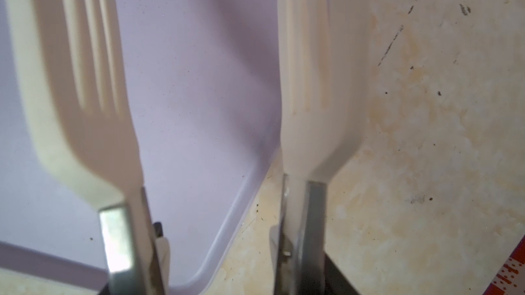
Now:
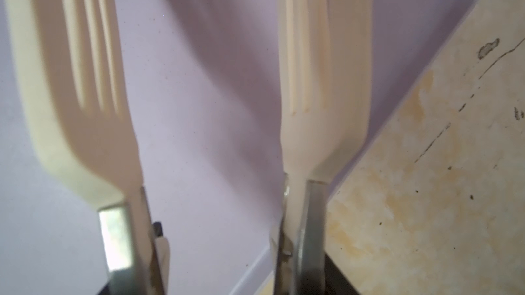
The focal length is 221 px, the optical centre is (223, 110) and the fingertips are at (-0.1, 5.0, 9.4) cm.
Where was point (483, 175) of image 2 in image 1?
[445, 71]
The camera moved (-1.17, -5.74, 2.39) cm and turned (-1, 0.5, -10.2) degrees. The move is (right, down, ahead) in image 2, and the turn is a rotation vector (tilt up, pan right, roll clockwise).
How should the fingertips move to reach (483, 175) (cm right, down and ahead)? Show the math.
Match in image 1: (445, 71)
Lens distortion: small, but non-square pixels can throw off triangulation
Depth by eye ≈ 20.5 cm
Right of the camera ≈ 24.2 cm
Down from the camera ≈ 5.7 cm
From the fingertips = (right, down, depth) - fingertips = (24.2, 5.7, 20.5) - (-0.1, 5.0, 9.4) = (24.3, 0.7, 11.1) cm
Is that point where the fingertips would close? no
